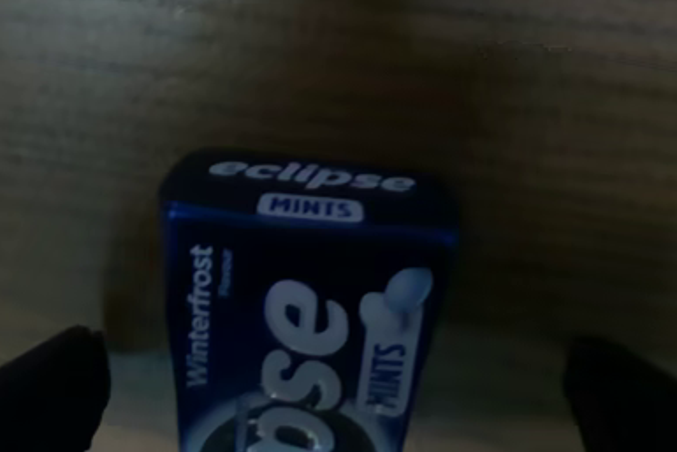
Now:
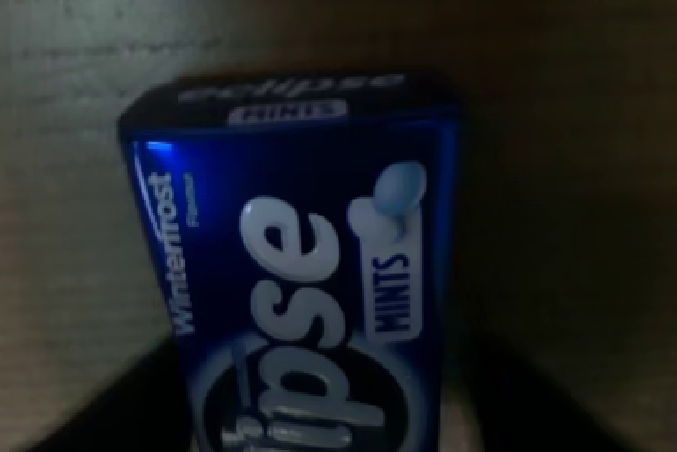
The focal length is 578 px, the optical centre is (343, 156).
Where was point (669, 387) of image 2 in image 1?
out of view
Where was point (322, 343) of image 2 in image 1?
moved
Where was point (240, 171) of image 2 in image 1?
moved
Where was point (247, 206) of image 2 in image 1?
moved
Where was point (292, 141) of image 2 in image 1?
moved
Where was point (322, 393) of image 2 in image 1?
moved
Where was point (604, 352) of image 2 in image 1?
out of view
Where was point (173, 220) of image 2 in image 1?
moved
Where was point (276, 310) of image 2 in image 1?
moved
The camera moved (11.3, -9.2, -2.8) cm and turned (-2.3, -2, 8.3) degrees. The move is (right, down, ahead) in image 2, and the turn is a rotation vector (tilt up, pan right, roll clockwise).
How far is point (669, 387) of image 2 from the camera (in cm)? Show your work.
Match in image 1: out of view, so can't triangulate
Estimated depth ≈ 10.5 cm
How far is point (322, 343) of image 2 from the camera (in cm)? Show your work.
Match in image 1: it moved, so can't triangulate
Estimated depth ≈ 7.0 cm
